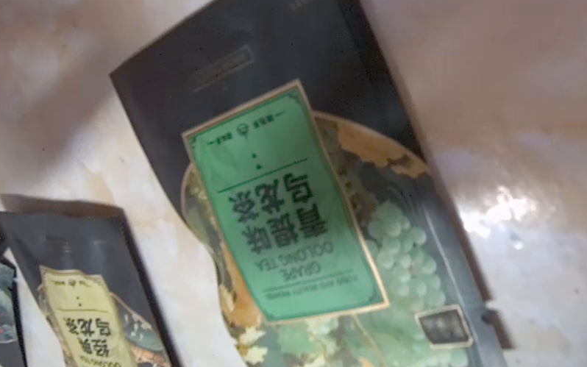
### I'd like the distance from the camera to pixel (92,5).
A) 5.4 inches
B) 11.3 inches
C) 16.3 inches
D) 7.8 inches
A)

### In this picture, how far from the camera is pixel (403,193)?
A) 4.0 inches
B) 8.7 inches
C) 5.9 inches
A)

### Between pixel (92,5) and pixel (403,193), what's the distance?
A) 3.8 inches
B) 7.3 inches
A)

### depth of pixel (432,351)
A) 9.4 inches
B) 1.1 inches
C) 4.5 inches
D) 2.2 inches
C)

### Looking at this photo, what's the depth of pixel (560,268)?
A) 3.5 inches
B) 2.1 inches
A)

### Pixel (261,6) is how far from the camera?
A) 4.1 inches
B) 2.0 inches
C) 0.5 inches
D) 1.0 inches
A)

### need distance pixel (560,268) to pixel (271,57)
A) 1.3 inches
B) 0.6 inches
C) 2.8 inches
C)

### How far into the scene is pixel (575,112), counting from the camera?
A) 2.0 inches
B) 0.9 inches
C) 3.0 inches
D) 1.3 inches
C)

